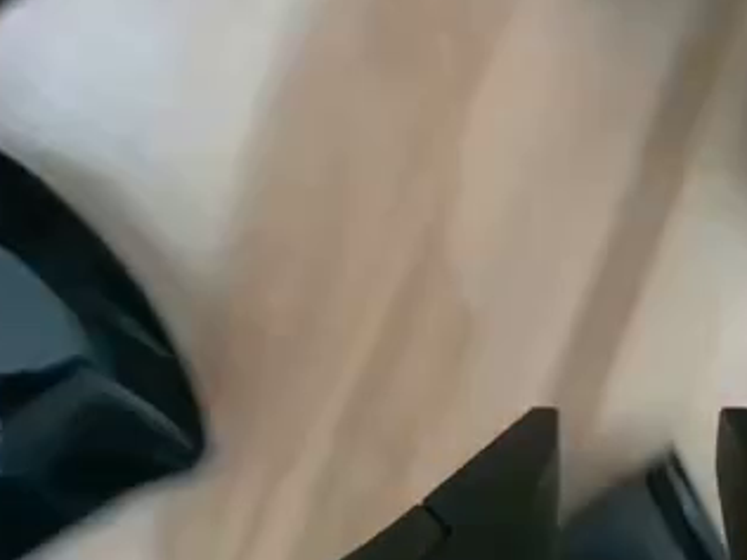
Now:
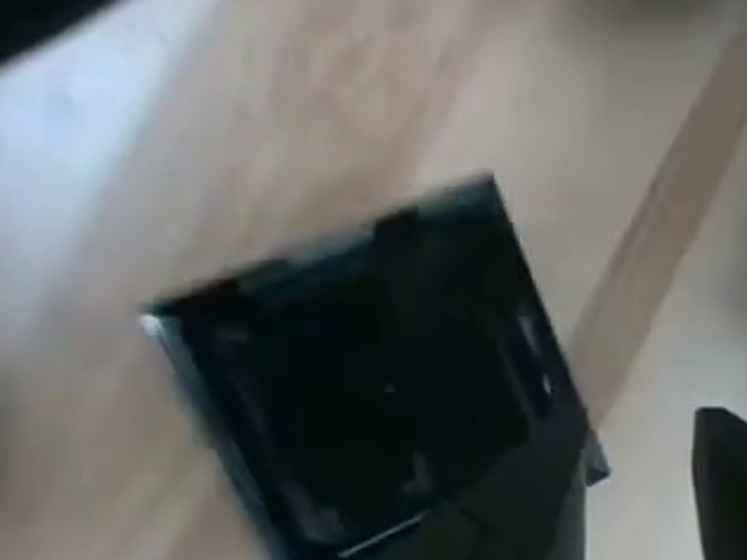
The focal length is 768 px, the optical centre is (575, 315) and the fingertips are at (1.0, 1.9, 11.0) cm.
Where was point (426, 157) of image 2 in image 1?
[480, 92]
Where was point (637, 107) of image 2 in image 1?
[644, 21]
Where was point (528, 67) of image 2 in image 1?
[557, 1]
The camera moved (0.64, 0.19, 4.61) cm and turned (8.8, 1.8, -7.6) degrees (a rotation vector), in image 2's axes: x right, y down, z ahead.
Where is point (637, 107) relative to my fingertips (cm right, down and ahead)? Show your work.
Same point in image 1: (644, 21)
Lens distortion: small
With the camera's turn undone = (644, 21) rotated by (-8.8, -1.8, 7.6) degrees = (646, 159)
Shift in y = 159 - 107 = 52 px
Pixels from centre = 159 - 315 = -156 px
Depth = (focal length * move down - pixels from centre * move ahead) / shift = (768 * 0.19 - (-156) * 4.61) / 52 = (145.92 - (-719.16)) / 52 = 865.08 / 52 = 16.6 cm
Right of the camera = (x - centre x) * depth / focal length = (637 - 575) * 16.6 / 768 = 1.3 cm
Down from the camera = (y - centre y) * depth / focal length = (107 - 315) * 16.6 / 768 = -4.5 cm
From the fingertips = (right, down, depth) - fingertips = (1.3, -4.5, 16.6) - (1.0, 1.9, 11.0) = (0.3, -6.4, 5.6) cm
Between the fingers? no
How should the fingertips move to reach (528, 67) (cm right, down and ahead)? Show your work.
Same point in image 1: (557, 1)
Lens distortion: small
With the camera's turn undone = (557, 1) rotated by (-8.8, -1.8, 7.6) degrees = (566, 130)
Shift in y = 130 - 67 = 63 px
Pixels from centre = 130 - 315 = -185 px
Depth = (focal length * move down - pixels from centre * move ahead) / shift = (768 * 0.19 - (-185) * 4.61) / 63 = (145.92 - (-852.85)) / 63 = 998.77 / 63 = 15.9 cm
Right of the camera = (x - centre x) * depth / focal length = (528 - 575) * 15.9 / 768 = -1.0 cm
Down from the camera = (y - centre y) * depth / focal length = (67 - 315) * 15.9 / 768 = -5.1 cm
From the fingertips = (right, down, depth) - fingertips = (-1.0, -5.1, 15.9) - (1.0, 1.9, 11.0) = (-2.0, -7.0, 4.9) cm
Between the fingers? no
